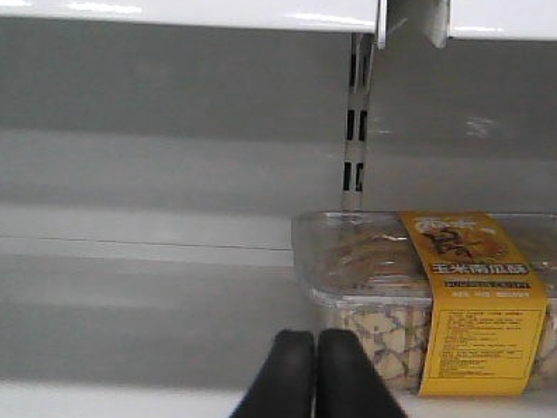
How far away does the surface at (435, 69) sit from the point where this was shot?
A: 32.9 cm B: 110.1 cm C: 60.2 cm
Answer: C
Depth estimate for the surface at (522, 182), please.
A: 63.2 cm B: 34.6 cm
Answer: A
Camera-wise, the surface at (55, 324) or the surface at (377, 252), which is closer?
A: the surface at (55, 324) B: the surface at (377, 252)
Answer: B
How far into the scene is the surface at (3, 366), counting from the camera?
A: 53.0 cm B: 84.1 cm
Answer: A
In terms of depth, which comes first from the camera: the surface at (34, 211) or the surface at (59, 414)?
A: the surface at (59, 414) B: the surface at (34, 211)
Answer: A
